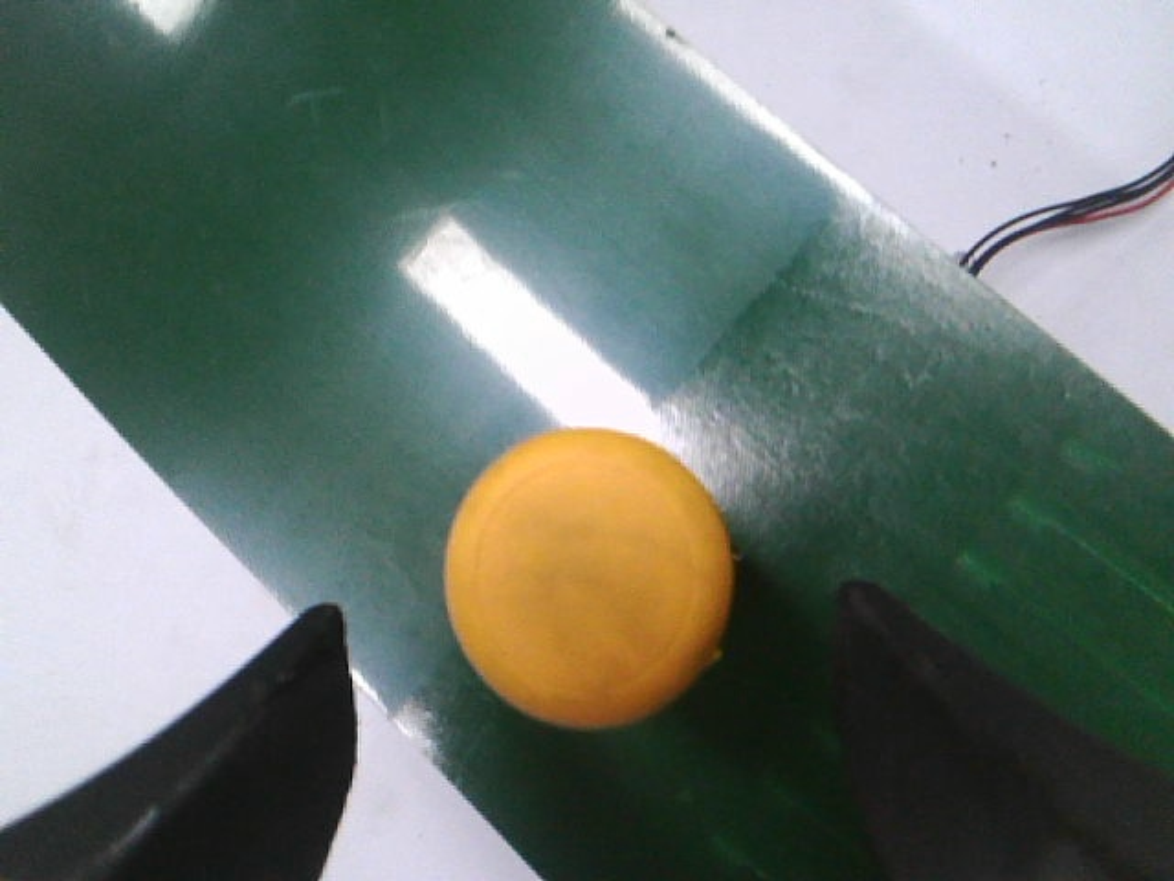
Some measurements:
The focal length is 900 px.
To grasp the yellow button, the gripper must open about 4.5 cm.
